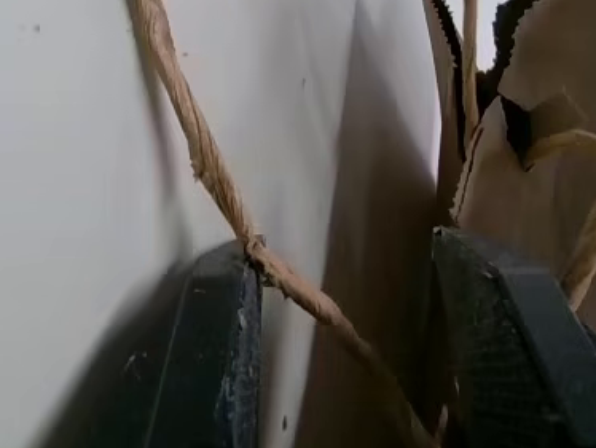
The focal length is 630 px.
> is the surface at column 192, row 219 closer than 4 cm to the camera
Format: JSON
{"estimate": false}
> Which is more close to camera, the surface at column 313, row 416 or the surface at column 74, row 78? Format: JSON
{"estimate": "surface at column 74, row 78"}
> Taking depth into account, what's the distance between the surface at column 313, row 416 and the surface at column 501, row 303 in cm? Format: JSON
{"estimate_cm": 4.9}
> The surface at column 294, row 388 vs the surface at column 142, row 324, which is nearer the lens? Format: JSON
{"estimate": "surface at column 142, row 324"}
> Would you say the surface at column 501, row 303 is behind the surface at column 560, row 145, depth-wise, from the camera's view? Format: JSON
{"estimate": false}
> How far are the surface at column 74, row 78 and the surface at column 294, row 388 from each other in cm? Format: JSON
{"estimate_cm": 6.2}
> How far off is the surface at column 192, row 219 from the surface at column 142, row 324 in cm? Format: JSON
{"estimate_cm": 2.2}
